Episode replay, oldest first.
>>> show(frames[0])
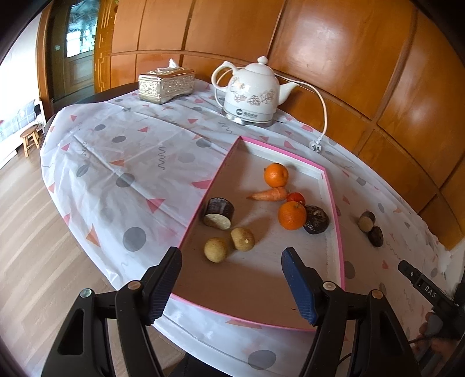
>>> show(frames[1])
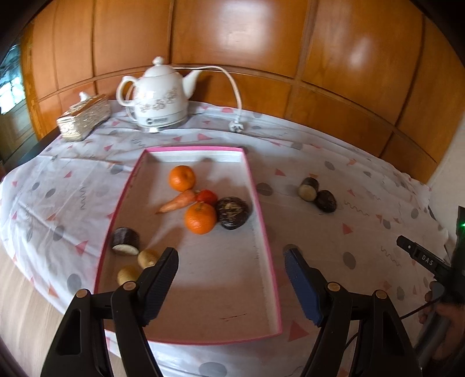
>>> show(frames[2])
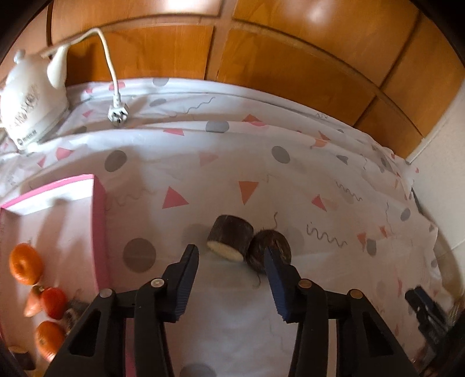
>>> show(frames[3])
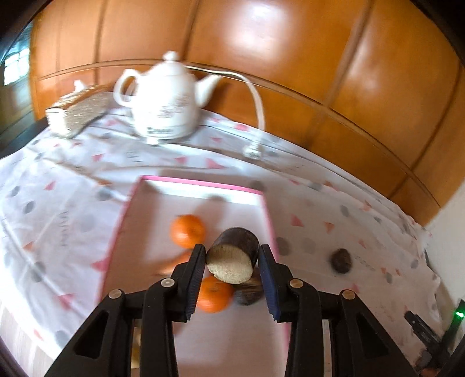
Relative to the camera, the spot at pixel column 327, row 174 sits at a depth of 41.4 cm.
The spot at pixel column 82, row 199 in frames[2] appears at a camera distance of 14.0 cm.
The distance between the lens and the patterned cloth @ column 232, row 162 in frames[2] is 21.5 cm.
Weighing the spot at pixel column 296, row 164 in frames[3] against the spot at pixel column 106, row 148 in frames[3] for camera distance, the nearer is the spot at pixel column 106, row 148 in frames[3].
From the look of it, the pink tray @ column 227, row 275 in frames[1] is 19.0 cm from the camera.
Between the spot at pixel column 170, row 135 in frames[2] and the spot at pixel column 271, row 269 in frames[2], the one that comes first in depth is the spot at pixel column 271, row 269 in frames[2].
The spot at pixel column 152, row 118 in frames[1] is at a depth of 37.6 cm.
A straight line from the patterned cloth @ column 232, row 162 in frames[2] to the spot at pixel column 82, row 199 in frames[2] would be 18.1 cm long.
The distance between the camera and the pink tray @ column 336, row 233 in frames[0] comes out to 21.9 cm.
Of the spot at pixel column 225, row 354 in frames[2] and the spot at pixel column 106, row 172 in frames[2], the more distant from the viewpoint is the spot at pixel column 106, row 172 in frames[2].
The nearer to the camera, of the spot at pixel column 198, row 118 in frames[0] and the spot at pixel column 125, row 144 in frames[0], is the spot at pixel column 125, row 144 in frames[0].
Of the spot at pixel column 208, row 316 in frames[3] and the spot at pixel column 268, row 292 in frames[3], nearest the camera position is the spot at pixel column 268, row 292 in frames[3].
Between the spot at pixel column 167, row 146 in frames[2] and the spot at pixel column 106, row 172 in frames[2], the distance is 8.0 cm.
